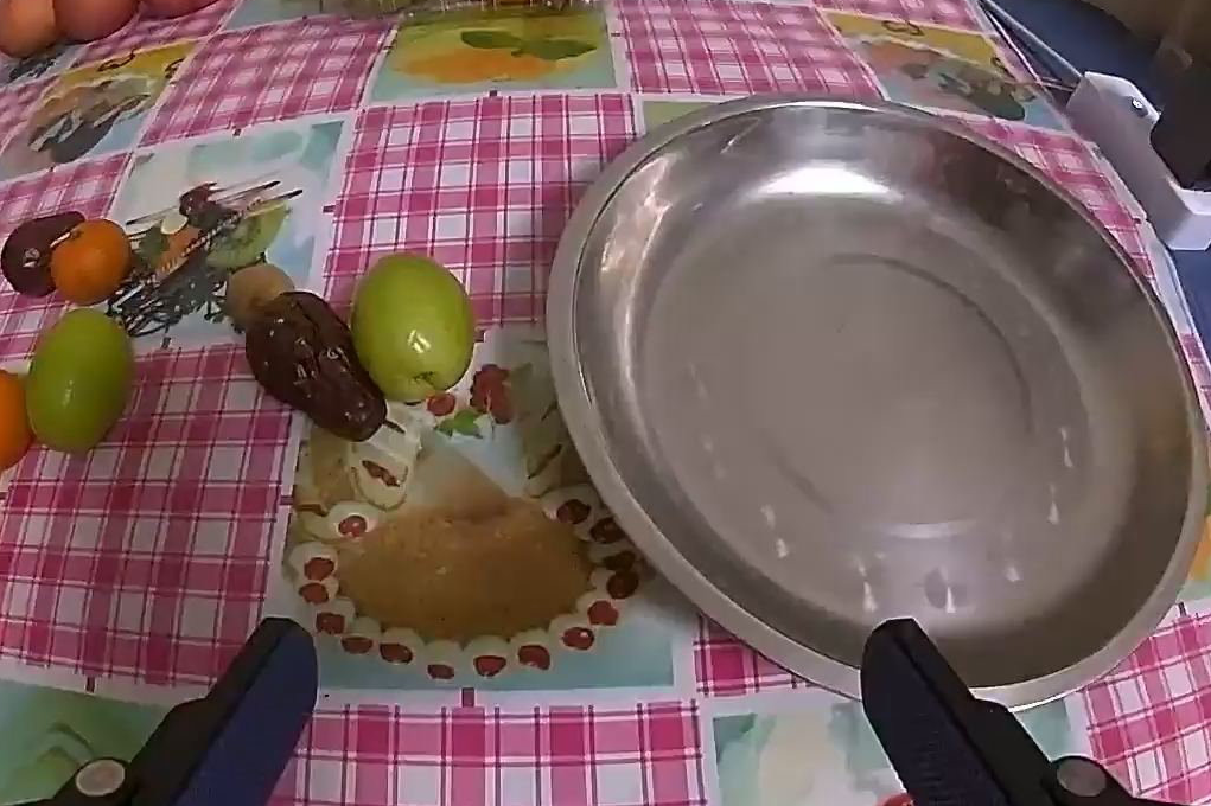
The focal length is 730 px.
[request] Any idea how far the steel plate seen at column 860, row 375 is from the green fruit seen at column 412, row 321? [centimetres] Roughly is fine. Say it as you would aloud.
[reply] fifteen centimetres
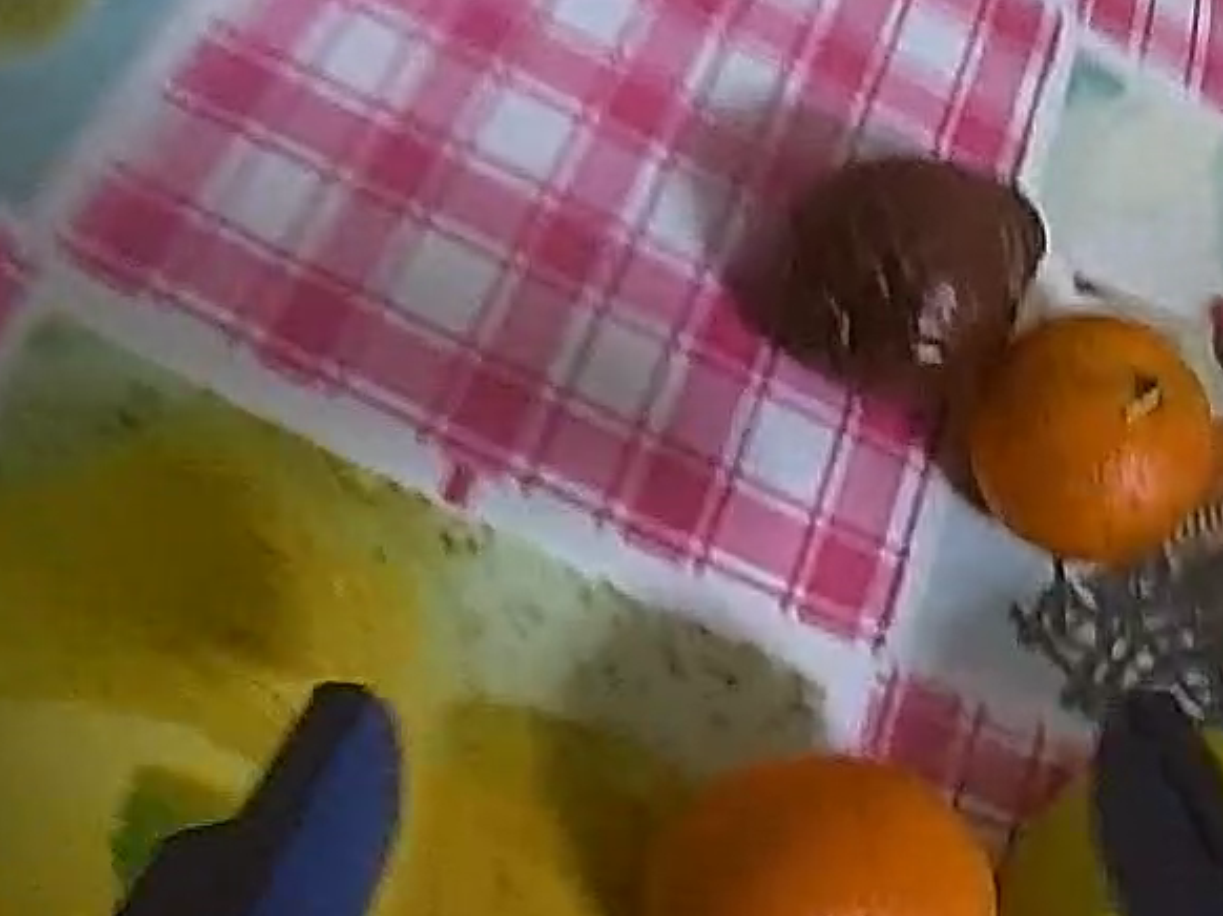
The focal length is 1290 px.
[request] Any idea how far the orange seen at column 816, row 898 is from the wrinkled dark fruit seen at column 898, row 290? [centimetres] Roughly is fine. Say it as you would aloud.
[reply] seven centimetres
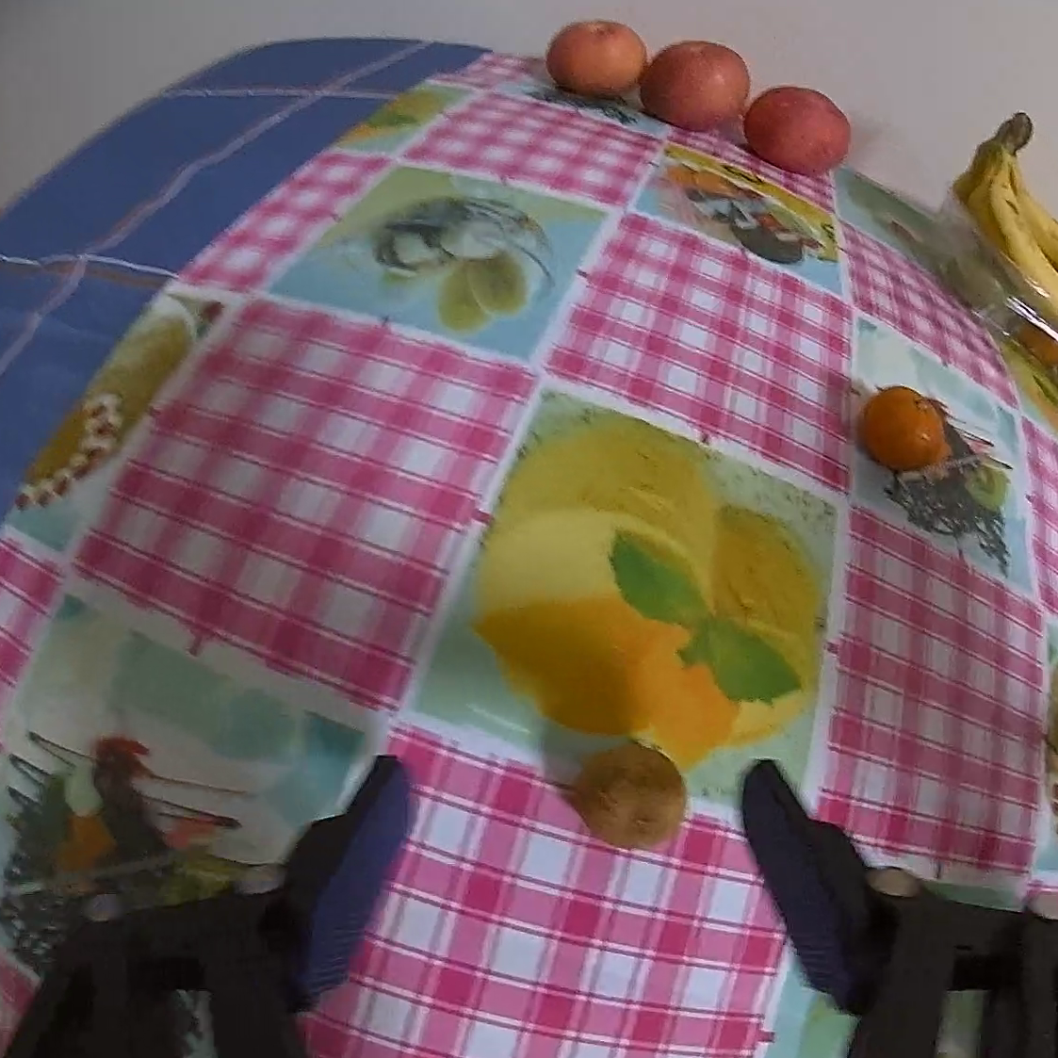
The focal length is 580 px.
[request] Any idea how far the orange seen at column 903, row 437 is from the small round brown fruit seen at column 631, row 790? [centimetres] Roughly is fine. Say it as you would aloud.
[reply] seventeen centimetres
